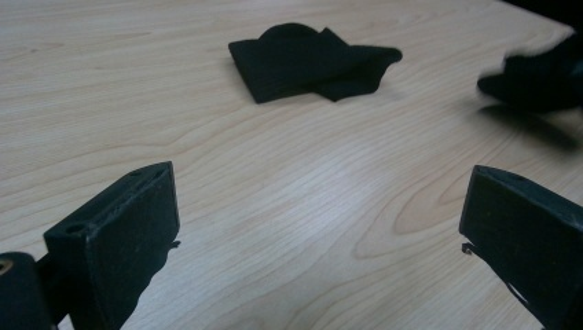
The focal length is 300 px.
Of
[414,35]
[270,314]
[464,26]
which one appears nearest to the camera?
[270,314]

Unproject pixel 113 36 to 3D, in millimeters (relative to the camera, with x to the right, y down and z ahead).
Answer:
(-165, -119, 273)

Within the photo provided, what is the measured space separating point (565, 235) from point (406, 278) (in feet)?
0.288

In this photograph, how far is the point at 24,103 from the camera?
19.6cm

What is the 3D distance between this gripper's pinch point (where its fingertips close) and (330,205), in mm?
56

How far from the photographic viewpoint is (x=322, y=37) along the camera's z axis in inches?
10.67

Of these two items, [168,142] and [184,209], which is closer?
[184,209]

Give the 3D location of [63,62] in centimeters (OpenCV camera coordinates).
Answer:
(-18.1, -8.2, 23.5)

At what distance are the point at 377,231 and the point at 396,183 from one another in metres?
0.040

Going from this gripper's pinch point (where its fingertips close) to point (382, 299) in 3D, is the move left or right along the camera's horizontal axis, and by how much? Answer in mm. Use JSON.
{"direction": "right", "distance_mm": 31}

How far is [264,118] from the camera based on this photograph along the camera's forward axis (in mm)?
213

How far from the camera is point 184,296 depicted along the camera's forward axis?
0.125 metres

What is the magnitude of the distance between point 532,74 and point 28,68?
368 mm

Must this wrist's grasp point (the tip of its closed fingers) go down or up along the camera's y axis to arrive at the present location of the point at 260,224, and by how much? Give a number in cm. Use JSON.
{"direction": "down", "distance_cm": 2.3}

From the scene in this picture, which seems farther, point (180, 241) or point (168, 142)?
point (168, 142)

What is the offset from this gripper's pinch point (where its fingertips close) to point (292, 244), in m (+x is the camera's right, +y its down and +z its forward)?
(-0.009, 0.031, 0.034)

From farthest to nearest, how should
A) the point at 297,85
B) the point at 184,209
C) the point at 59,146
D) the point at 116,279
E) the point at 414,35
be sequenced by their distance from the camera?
the point at 414,35 > the point at 297,85 > the point at 59,146 > the point at 184,209 > the point at 116,279

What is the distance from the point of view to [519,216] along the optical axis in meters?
0.073

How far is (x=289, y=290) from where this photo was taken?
0.131 m

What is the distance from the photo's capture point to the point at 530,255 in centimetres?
7.1

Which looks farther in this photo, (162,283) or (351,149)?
(351,149)

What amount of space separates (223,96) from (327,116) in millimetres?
80

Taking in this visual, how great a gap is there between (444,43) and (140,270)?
1.294 feet

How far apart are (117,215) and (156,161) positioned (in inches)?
4.74

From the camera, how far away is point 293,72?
235 mm

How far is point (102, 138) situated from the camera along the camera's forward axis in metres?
0.183

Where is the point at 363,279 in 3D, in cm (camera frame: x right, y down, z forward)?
(3.3, 5.3, 13.8)
